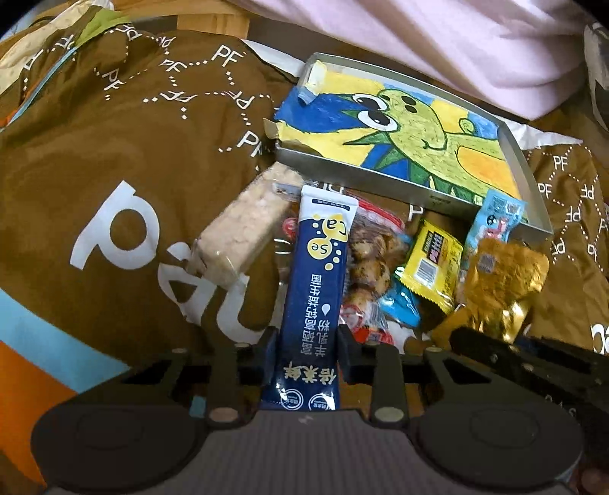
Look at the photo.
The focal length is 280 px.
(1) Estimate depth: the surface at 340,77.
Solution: 36.4cm
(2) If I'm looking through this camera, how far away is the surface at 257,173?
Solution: 25.1cm
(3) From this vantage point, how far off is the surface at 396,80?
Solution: 36.9cm
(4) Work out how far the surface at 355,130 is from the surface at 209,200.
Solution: 20.7cm
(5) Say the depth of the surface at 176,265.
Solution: 17.3cm
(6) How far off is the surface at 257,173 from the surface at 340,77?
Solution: 25.2cm
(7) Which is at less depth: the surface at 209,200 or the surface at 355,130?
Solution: The surface at 209,200
